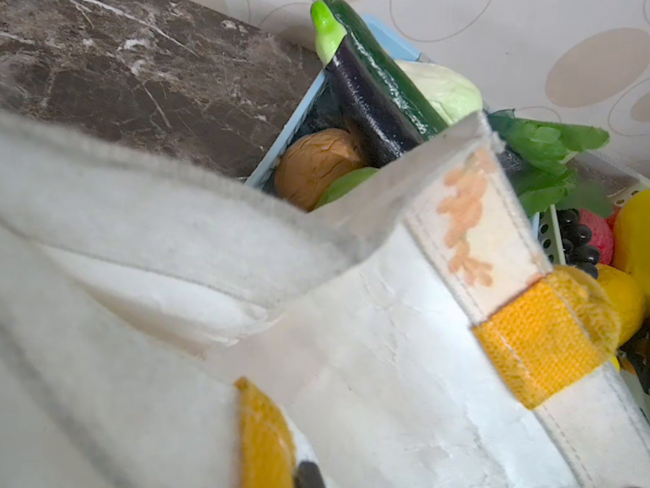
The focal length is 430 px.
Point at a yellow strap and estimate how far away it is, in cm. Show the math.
Location: (554, 333)
Edge pixels: (498, 369), (607, 298)
Size in pixels = √((607 - 498)² + (369 - 298)²) = 130 px
Physical size ≈ 4.4 cm
Depth = focal length × physical size / size in pixels = 430 × 4.4 / 130 = 14.6 cm
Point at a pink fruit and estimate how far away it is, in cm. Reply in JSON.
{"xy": [601, 231], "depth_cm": 42.3}
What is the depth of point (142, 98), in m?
0.364
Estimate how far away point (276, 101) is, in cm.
42.1
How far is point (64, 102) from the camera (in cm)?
33.5
